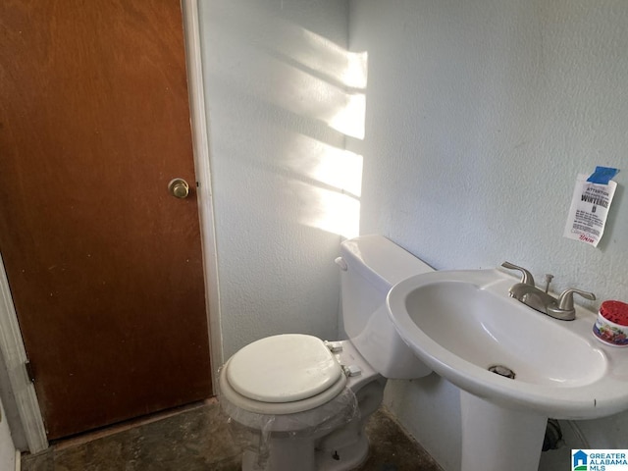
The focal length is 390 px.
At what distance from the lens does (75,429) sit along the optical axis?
1.55 meters

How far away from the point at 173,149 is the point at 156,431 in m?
1.12

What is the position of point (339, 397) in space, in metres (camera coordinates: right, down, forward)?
(0.08, 0.49, 1.19)

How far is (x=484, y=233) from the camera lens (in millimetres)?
1112

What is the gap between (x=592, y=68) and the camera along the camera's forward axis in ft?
2.71

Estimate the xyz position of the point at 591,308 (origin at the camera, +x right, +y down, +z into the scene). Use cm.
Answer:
(62, 16, 88)

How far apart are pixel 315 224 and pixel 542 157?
93cm

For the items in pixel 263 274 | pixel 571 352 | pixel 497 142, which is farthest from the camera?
pixel 263 274

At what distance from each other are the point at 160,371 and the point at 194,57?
1216 mm

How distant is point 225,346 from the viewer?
170 cm

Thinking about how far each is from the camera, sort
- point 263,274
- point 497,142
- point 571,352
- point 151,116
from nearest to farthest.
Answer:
point 571,352 < point 497,142 < point 151,116 < point 263,274

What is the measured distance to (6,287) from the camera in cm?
130

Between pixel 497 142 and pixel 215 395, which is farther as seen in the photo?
pixel 215 395

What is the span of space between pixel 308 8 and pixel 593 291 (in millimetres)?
1277

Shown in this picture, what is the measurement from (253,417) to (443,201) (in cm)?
85

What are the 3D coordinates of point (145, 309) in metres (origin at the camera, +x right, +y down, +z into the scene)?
(-0.64, 0.28, 1.51)

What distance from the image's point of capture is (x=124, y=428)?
1.60 meters

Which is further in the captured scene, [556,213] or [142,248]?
[142,248]

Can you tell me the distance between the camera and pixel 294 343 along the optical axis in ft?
4.42

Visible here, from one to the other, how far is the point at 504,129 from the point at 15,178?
144 centimetres

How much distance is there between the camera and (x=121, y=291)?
4.78ft

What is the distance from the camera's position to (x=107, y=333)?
1.49 metres

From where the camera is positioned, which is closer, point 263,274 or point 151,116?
point 151,116
